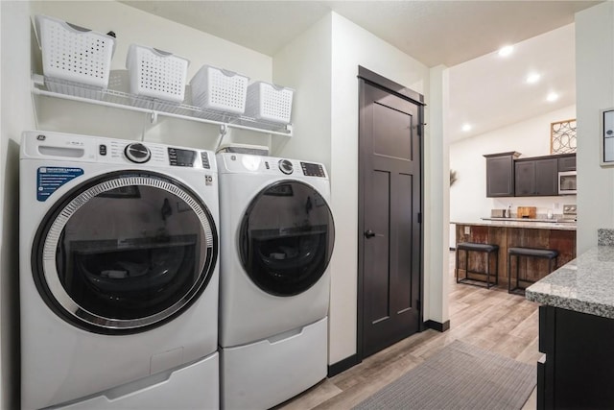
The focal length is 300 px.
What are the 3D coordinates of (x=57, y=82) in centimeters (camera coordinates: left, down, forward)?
(118, -58, 139)

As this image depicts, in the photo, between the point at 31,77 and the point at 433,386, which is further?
the point at 433,386

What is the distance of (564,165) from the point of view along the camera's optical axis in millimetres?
5672

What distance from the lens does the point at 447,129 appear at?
273 centimetres

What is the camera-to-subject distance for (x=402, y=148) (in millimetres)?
2496

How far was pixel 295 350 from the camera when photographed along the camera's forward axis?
5.46 feet

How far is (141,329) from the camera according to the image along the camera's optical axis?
1.18m

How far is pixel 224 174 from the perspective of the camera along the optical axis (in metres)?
1.45

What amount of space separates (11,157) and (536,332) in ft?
12.3

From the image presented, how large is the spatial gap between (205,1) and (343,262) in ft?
6.20

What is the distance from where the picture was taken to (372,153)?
2.23m

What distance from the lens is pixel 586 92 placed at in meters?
1.89

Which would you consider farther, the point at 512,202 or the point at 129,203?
the point at 512,202

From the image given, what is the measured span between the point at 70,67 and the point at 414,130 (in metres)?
2.39

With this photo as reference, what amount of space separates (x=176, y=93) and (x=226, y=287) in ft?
3.52

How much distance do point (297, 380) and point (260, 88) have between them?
180 centimetres

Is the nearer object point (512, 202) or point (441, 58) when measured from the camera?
point (441, 58)

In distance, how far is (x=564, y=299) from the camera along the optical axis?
0.74m

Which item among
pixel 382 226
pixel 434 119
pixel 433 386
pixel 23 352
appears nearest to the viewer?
pixel 23 352

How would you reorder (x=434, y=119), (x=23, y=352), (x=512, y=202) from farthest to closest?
(x=512, y=202) > (x=434, y=119) > (x=23, y=352)

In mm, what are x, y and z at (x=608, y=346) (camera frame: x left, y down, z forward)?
(-742, 347, 727)

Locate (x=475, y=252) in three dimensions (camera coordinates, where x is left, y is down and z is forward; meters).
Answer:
(-2.42, 0.68, 4.24)

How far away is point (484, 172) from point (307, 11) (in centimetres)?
680
